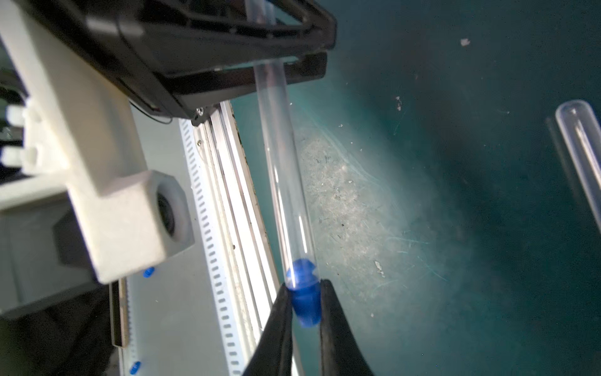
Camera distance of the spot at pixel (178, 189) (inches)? Measured from the camera, the spot at pixel (178, 189) is 3.2 in away.
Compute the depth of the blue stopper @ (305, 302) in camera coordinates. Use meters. From where the picture was taken, the blue stopper @ (305, 302) is about 0.082 m away.
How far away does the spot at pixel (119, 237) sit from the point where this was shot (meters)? The distance between the lens and the spot at pixel (119, 237) is 0.063 m.
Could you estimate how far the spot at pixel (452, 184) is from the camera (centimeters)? The spot at pixel (452, 184) lies at roughly 16.7 cm from the camera.
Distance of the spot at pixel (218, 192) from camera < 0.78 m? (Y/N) Y
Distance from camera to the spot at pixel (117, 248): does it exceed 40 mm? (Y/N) Y
